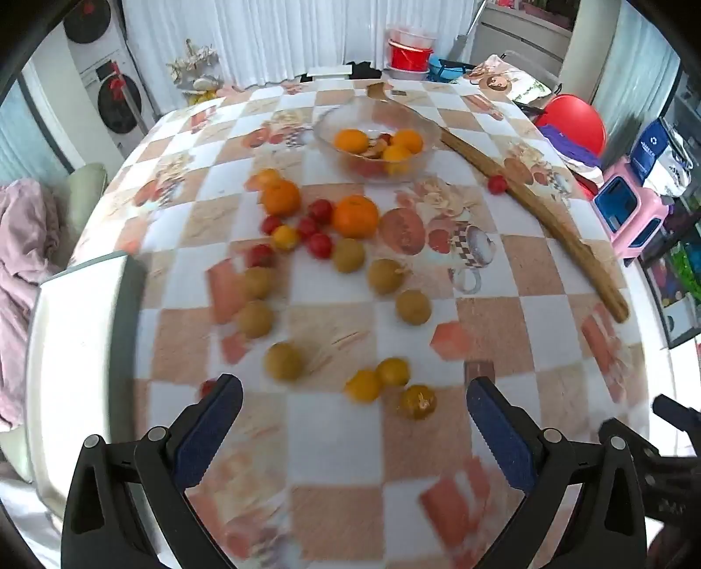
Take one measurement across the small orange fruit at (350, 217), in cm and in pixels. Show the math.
Actual size ≈ 3.7 cm
Edge pixels: (332, 217), (379, 217)
Apparent size = 379 − 332 = 47 px
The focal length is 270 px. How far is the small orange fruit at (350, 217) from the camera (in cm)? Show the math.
Distance = focal length × actual size ÷ apparent size = 270 × 3.7 ÷ 47 = 21.3 cm
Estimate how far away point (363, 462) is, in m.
0.14
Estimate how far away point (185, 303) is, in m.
0.19
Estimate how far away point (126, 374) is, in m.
0.16
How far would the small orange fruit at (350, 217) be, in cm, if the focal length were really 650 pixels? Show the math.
Distance = focal length × actual size ÷ apparent size = 650 × 3.7 ÷ 47 = 51.2 cm
